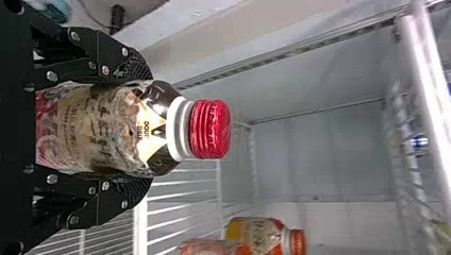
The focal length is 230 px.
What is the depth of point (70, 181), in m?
0.103
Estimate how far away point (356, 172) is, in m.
0.465
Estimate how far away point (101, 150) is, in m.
0.131
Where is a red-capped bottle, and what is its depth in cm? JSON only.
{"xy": [129, 128], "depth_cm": 12.4}
